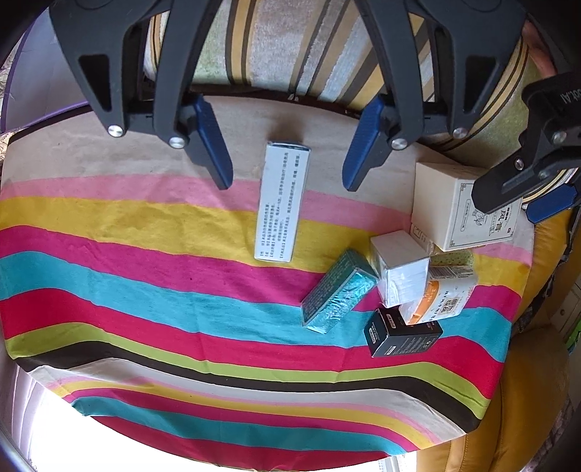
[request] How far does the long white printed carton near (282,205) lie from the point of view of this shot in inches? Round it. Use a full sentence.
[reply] Looking through the camera, the long white printed carton near (282,205) is about 5 inches away.
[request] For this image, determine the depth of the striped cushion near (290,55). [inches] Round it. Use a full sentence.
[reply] The range from the camera to the striped cushion near (290,55) is 4 inches.
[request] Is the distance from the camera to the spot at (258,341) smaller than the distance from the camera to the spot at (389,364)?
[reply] Yes
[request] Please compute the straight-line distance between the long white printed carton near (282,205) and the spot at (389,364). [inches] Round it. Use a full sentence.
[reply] The actual distance between the long white printed carton near (282,205) and the spot at (389,364) is close to 12 inches.
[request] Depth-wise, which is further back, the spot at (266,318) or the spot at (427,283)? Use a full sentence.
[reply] Between the spot at (427,283) and the spot at (266,318), the one that lies farther from the camera is the spot at (266,318).
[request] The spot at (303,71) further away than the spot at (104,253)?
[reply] No
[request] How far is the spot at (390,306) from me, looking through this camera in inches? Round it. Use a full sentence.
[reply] The picture puts the spot at (390,306) at a depth of 6 inches.
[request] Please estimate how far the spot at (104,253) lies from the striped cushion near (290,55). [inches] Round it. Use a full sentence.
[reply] The segment joining the spot at (104,253) and the striped cushion near (290,55) has a length of 9 inches.
